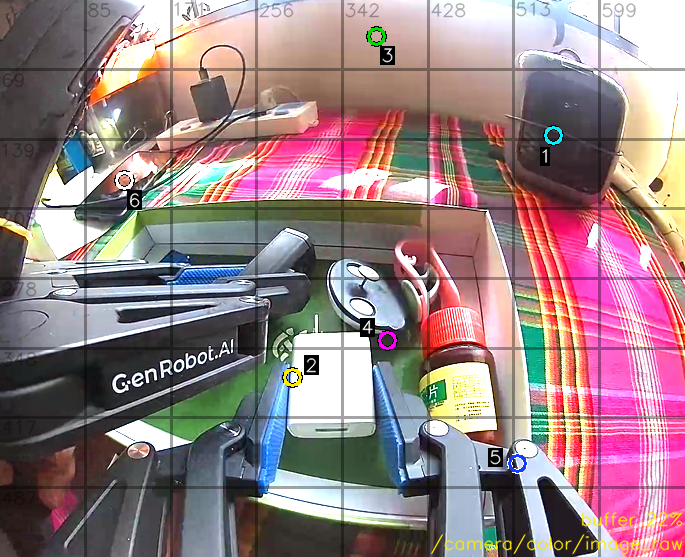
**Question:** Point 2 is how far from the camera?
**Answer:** 0.111 m

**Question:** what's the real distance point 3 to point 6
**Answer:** 0.393 m

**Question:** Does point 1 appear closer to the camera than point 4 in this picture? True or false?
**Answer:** false

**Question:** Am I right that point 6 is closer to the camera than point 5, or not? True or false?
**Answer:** false

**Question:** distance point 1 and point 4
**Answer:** 0.235 m

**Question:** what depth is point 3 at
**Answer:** 0.336 m

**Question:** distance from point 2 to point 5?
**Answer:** 0.084 m

